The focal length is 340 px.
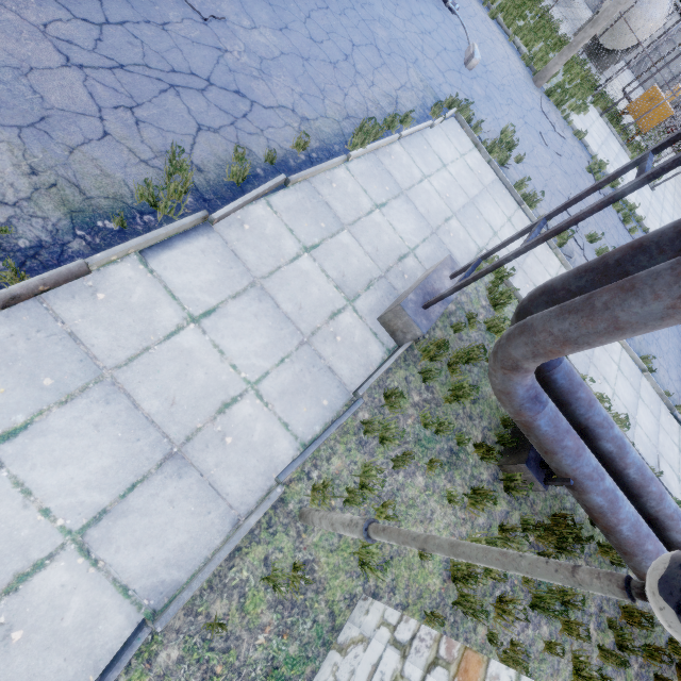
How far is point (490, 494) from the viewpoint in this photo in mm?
5355

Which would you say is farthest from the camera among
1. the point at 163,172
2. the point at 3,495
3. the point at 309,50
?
the point at 309,50

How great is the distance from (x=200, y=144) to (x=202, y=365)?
3191 mm

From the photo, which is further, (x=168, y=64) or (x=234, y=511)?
(x=168, y=64)

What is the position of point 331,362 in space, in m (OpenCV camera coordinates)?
(-0.12, 0.30, 4.67)

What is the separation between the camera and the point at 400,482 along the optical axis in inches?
181

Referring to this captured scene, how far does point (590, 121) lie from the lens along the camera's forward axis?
16.5 metres

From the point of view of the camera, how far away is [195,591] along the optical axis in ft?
9.91

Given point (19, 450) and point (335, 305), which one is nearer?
point (19, 450)

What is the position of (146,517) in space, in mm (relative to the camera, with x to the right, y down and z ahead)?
(-1762, 1608, 3090)

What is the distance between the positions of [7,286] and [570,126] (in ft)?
63.0

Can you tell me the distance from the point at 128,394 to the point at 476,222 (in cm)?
764

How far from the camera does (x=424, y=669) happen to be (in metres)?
2.74

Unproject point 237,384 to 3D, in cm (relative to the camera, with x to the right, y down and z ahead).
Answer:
(-119, 51, 394)

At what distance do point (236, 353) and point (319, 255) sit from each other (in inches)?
80.7

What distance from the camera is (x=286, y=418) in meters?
4.10

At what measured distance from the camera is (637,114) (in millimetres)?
18297

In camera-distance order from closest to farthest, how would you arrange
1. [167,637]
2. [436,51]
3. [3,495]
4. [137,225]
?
[3,495] < [167,637] < [137,225] < [436,51]

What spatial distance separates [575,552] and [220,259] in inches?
274

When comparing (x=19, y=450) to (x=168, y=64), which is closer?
(x=19, y=450)

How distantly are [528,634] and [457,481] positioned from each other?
229 cm

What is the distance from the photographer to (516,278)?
315 inches

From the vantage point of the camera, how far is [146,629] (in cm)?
277
